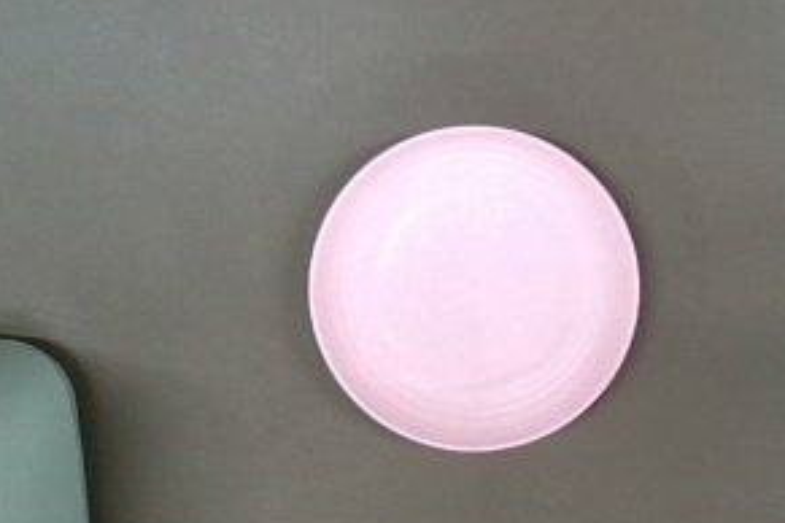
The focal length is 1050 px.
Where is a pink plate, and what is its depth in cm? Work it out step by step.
Position in the image: (473, 268)
Edge pixels: (311, 289), (637, 289)
Apparent size = 637 − 311 = 326 px
Actual size ≈ 19.9 cm
Distance = focal length × actual size / apparent size = 1050 × 19.9 / 326 = 64.1 cm
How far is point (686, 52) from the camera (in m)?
0.636
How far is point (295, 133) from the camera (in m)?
0.640
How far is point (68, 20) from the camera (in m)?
0.630
